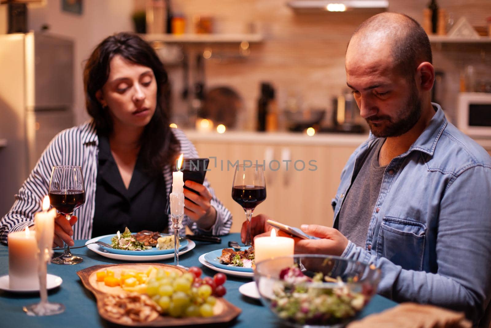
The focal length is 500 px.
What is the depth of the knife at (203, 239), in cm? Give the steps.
Opposite edges: (186, 237), (221, 240)
Actual span across the view ≈ 11.9 cm
Span in the image = √((221 − 186)² + (240 − 237)²) = 35 px
Distance from the camera = focal length × actual span / span in the image = 500 × 11.9 / 35 = 170.0 cm
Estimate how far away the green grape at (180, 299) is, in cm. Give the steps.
Opposite edges: (171, 298), (189, 298)
Actual span across the view ≈ 3.4 cm
Span in the image = 189 − 171 = 18 px
Distance from the camera = focal length × actual span / span in the image = 500 × 3.4 / 18 = 94.4 cm
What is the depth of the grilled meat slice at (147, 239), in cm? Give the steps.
Opposite edges: (134, 236), (157, 239)
Actual span across the view ≈ 7.4 cm
Span in the image = √((157 − 134)² + (239 − 236)²) = 23 px
Distance from the camera = focal length × actual span / span in the image = 500 × 7.4 / 23 = 160.9 cm
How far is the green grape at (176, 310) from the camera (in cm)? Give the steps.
Opposite edges: (169, 308), (183, 312)
Actual span across the view ≈ 2.8 cm
Span in the image = √((183 − 169)² + (312 − 308)²) = 15 px
Distance from the camera = focal length × actual span / span in the image = 500 × 2.8 / 15 = 93.3 cm
